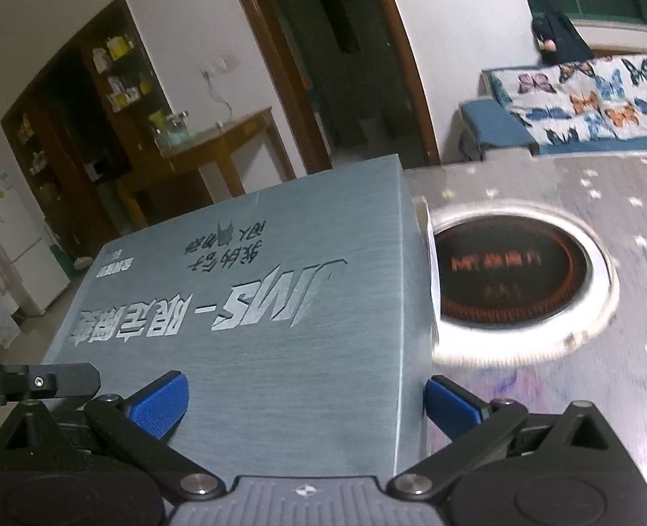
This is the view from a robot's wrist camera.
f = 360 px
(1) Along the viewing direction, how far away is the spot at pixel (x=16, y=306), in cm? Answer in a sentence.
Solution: The scene depth at the spot at pixel (x=16, y=306) is 257.2 centimetres.
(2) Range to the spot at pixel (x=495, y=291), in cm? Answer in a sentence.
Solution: The spot at pixel (x=495, y=291) has a depth from the camera of 34.4 centimetres.
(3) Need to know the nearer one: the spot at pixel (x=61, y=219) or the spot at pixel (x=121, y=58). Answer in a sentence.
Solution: In this photo, of the spot at pixel (x=61, y=219) and the spot at pixel (x=121, y=58), the one closer to the camera is the spot at pixel (x=121, y=58).
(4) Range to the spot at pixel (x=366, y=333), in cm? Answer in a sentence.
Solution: Relative to the camera, the spot at pixel (x=366, y=333) sits at a depth of 12.3 centimetres.
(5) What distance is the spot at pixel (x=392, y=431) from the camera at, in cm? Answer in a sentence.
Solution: From the viewpoint of this photo, the spot at pixel (x=392, y=431) is 9.8 centimetres away.
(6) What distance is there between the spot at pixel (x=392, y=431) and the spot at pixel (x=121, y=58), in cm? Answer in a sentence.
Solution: The distance from the spot at pixel (x=392, y=431) to the spot at pixel (x=121, y=58) is 289.0 centimetres.
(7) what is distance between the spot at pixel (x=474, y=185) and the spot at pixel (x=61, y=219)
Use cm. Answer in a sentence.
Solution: As the crow flies, the spot at pixel (x=474, y=185) to the spot at pixel (x=61, y=219) is 392.1 centimetres.
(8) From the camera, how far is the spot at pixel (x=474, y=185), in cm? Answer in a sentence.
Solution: The camera is separated from the spot at pixel (x=474, y=185) by 55.1 centimetres.
